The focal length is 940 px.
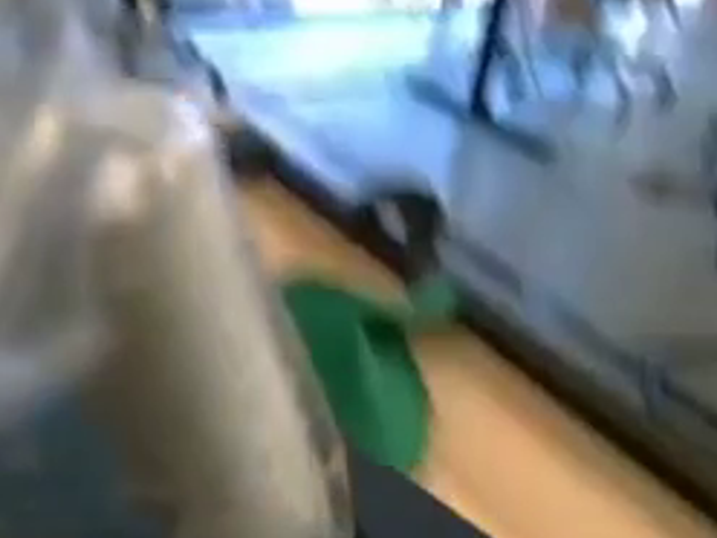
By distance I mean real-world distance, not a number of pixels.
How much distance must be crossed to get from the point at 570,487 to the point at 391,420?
95mm

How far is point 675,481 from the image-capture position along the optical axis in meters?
0.49

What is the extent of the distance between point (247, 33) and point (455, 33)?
101.1cm

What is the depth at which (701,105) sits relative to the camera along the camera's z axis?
3930mm

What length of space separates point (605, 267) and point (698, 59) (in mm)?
1574

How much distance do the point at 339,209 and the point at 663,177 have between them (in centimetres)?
294.7

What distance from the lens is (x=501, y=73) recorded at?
3979 millimetres

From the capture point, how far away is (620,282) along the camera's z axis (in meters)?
2.70

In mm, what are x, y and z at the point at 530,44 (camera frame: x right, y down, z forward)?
(688, -929, 4090)

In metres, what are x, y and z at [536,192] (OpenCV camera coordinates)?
(0.557, -0.247, 3.194)

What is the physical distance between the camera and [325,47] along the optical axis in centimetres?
413.5

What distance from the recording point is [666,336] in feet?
8.05

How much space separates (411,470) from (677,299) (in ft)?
7.63

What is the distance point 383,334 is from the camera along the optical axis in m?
0.53

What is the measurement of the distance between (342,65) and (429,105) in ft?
1.62

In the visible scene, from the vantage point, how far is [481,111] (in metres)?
3.81

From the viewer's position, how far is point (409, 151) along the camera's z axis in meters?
3.36

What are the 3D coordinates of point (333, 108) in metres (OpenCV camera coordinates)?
(-0.109, -0.615, 3.648)
